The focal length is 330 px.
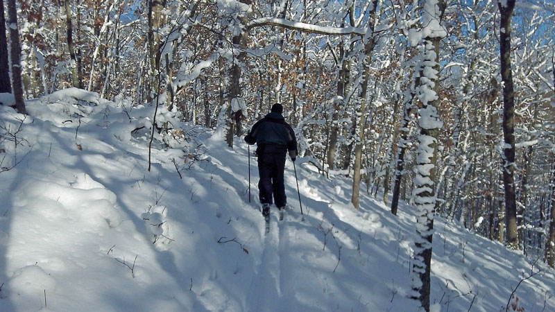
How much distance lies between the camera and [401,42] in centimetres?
588

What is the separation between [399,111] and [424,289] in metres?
16.3

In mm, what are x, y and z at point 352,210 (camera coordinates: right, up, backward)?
(2129, -1540, -9352)

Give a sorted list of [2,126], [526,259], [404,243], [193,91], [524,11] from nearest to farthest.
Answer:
[2,126]
[404,243]
[524,11]
[526,259]
[193,91]

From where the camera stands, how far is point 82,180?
4.07m

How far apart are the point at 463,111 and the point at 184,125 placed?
1691 cm

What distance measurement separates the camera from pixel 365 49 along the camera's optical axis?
26.1ft

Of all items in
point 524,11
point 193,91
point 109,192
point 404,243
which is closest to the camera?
point 109,192

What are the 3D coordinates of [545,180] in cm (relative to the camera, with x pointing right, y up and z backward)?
(3391, -311, -4181)

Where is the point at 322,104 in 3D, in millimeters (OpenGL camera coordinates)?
(2388, 2716, -17375)

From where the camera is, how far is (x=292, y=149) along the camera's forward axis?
715cm

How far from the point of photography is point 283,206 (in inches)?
282

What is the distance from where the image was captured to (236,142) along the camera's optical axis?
1617cm

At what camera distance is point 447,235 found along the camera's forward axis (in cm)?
1195

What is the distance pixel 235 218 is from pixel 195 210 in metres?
0.91

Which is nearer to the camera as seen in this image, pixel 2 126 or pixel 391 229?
pixel 2 126

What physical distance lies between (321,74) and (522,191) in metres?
20.1

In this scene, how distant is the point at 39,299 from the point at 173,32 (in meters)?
6.00

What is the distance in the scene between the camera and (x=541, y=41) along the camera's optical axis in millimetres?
18000

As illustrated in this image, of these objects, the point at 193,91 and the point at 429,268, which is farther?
the point at 193,91

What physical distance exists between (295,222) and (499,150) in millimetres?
10214

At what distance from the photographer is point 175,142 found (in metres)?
8.40

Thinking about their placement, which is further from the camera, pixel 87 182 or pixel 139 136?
pixel 139 136
